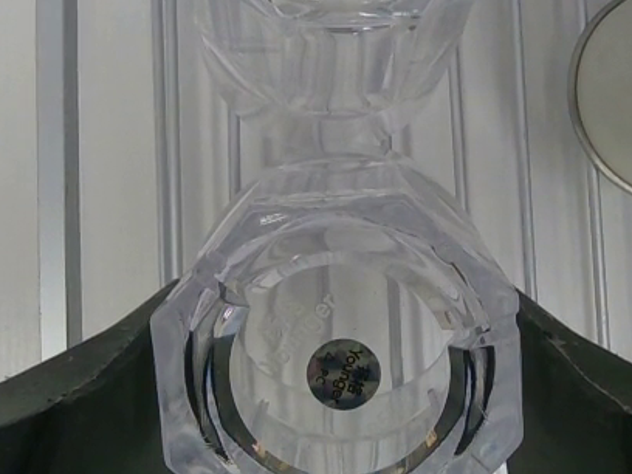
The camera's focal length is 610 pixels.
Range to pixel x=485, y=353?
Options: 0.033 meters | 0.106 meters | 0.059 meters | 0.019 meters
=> 0.106 meters
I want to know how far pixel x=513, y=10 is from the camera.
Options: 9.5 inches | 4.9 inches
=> 9.5 inches
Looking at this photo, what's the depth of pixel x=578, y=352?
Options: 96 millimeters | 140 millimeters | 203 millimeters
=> 96 millimeters
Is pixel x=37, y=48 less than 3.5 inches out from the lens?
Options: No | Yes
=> No
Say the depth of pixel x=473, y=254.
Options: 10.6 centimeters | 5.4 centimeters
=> 10.6 centimeters
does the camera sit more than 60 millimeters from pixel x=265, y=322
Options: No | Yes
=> Yes
